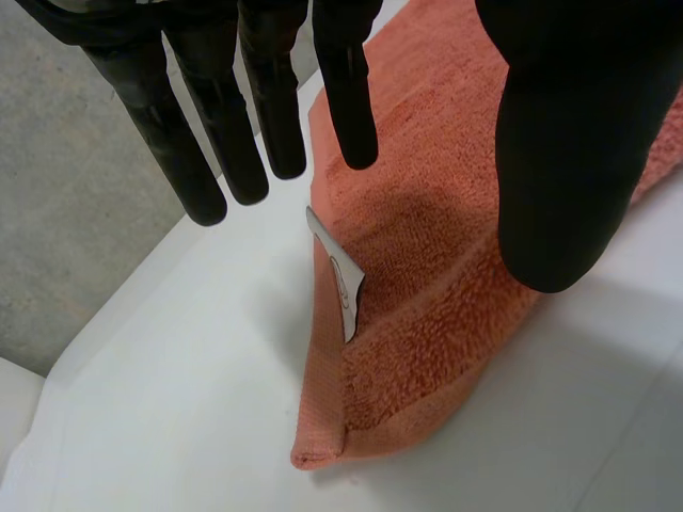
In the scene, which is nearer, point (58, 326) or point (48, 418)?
point (48, 418)

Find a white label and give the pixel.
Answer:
(340, 278)

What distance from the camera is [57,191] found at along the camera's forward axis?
1.587 ft

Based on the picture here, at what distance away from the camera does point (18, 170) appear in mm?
462

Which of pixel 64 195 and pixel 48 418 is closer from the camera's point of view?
pixel 48 418

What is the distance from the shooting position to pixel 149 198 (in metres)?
0.53

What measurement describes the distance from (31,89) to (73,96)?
1.50 inches

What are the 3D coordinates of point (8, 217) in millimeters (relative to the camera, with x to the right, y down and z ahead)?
(-377, -48, 467)

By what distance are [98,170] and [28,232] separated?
105 millimetres

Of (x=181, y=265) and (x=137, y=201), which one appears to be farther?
(x=137, y=201)

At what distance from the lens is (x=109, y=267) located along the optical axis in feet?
1.73

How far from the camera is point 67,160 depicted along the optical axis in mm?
482

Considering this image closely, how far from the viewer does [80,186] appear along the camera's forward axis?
0.49 meters

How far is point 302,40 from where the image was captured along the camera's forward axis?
22.67 inches

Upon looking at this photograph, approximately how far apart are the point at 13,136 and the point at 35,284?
170 mm

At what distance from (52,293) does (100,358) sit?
0.590ft

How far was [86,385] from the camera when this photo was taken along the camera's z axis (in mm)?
367

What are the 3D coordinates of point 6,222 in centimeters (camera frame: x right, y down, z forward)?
(-37.9, -4.2, 46.8)
